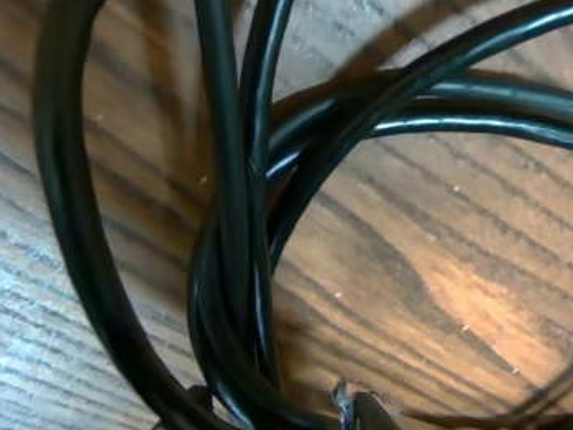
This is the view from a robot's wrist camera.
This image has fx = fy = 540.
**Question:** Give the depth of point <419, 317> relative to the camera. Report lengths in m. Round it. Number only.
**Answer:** 0.12

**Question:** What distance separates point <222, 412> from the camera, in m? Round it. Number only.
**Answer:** 0.11

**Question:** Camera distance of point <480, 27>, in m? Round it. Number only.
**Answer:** 0.09

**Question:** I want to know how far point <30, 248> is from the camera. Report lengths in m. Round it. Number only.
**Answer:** 0.09

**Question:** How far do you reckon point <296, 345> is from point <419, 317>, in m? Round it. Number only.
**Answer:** 0.03

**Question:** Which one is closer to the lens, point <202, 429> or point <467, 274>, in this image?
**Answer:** point <202, 429>

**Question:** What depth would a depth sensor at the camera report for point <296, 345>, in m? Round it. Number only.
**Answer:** 0.11

